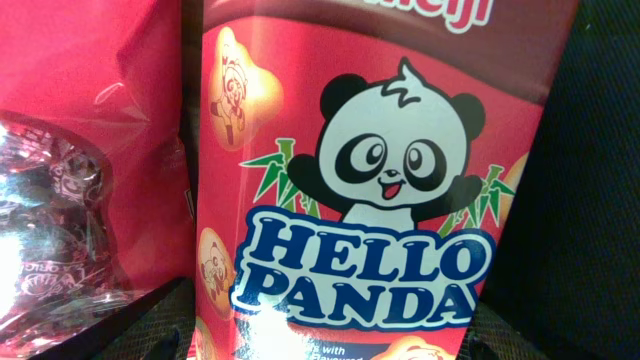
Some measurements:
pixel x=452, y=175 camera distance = 6.5 cm
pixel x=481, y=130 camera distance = 6.4 cm
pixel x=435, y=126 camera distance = 6.2 cm
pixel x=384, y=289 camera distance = 7.0 cm
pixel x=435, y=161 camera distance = 6.4 cm
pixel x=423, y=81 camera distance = 6.0 cm
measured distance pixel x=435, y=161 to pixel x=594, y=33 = 7.0 cm
